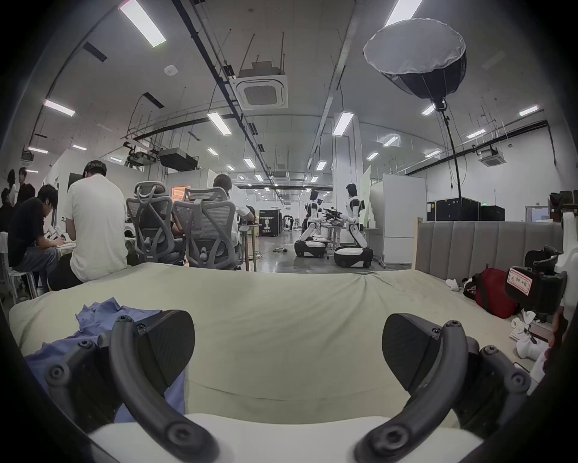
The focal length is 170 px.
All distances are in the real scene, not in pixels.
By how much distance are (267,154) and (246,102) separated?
529.7 cm

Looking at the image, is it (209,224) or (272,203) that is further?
(272,203)

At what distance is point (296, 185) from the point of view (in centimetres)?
790.9

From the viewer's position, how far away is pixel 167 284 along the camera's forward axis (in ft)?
2.21

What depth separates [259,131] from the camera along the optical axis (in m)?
6.68

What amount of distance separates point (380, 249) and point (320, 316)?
9.994 feet

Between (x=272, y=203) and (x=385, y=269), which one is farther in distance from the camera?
(x=272, y=203)

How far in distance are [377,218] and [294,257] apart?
1998 mm

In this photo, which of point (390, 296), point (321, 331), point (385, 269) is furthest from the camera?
point (385, 269)

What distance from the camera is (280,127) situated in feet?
20.91

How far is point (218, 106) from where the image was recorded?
4.23 m

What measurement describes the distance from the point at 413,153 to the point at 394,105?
309.1 cm

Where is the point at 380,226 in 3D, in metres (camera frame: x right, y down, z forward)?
(1.808, -0.104, 3.083)

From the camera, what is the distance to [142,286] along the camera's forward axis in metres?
0.58

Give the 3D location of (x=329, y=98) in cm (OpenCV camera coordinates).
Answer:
(105.7, -355.6, 358.5)

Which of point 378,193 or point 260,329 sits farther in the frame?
point 378,193

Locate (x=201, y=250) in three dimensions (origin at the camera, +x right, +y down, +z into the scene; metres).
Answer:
(-0.718, 0.146, 1.274)

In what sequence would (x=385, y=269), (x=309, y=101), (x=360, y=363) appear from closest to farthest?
(x=360, y=363), (x=385, y=269), (x=309, y=101)

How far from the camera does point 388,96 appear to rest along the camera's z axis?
3727 mm

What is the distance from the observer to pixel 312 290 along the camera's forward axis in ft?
2.50

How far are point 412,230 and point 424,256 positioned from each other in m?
2.35

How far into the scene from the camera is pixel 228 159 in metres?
7.36

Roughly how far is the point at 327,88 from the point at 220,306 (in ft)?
19.33
